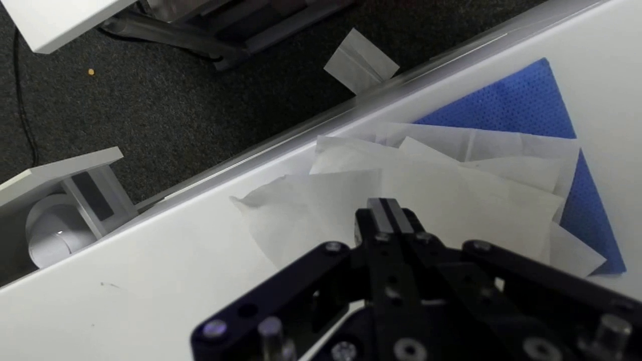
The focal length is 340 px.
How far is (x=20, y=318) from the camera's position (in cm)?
37.8

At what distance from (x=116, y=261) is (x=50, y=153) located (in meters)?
1.278

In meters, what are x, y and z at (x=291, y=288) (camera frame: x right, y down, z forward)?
(-0.007, 0.031, 0.099)

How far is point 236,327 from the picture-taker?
0.084 m

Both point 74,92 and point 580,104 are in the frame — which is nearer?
point 580,104

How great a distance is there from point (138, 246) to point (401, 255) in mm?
308

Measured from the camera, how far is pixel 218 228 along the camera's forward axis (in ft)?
1.066

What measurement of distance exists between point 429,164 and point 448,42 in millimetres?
966

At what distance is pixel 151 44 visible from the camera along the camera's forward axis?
117.3 centimetres

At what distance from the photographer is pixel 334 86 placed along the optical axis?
1143 mm

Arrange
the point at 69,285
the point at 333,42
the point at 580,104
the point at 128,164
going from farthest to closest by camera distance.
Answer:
the point at 128,164, the point at 333,42, the point at 69,285, the point at 580,104

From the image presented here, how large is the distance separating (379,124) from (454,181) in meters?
0.075

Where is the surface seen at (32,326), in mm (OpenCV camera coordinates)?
(-313, 162, 380)

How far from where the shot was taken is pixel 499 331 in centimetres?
7.4

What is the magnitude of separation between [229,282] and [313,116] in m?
0.899

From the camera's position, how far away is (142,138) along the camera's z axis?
4.136 ft

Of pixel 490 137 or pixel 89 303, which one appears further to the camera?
pixel 89 303

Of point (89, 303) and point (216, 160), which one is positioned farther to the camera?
point (216, 160)

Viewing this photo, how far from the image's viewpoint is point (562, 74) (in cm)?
26.2

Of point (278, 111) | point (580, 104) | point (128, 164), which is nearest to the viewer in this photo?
point (580, 104)

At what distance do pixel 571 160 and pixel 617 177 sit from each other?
4.6 centimetres

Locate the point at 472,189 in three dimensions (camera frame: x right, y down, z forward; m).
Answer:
(0.127, 0.008, 0.278)

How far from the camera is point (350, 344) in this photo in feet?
0.262
